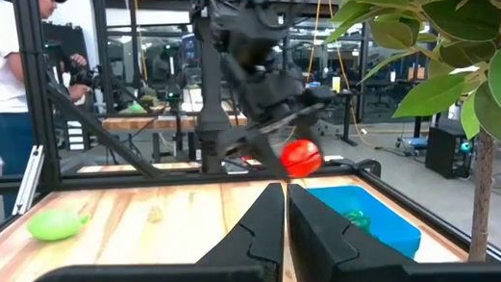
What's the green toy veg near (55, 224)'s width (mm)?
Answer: Approximately 46 millimetres.
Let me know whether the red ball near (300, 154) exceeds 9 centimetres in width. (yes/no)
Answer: No.
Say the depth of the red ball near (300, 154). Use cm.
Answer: Approximately 41.2 centimetres.
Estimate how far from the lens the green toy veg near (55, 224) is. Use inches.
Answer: Approximately 18.9 inches.
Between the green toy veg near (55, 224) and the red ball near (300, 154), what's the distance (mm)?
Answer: Approximately 393 millimetres.
